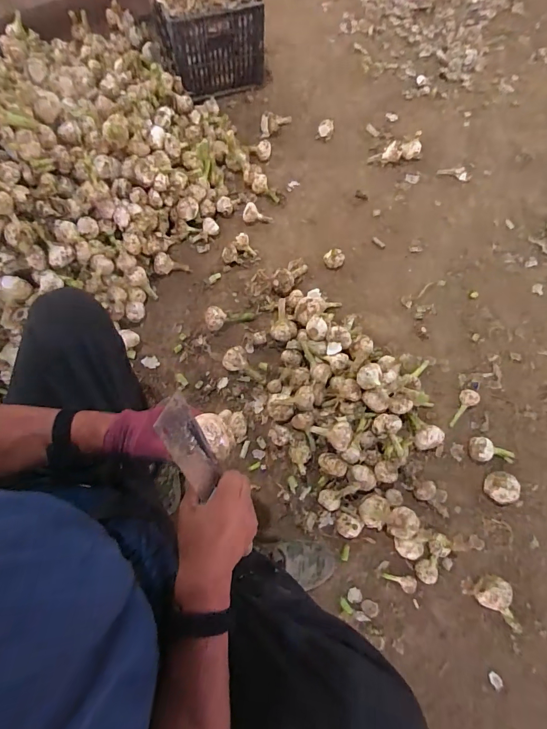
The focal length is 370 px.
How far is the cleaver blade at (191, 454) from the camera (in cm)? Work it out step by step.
Edges: (164, 402), (213, 491)
Physical span ≈ 11.1 cm
Apparent span = √((213 − 164)² + (491 − 402)²) = 102 px
Depth = focal length × physical span / apparent span = 370 × 11.1 / 102 = 40.3 cm
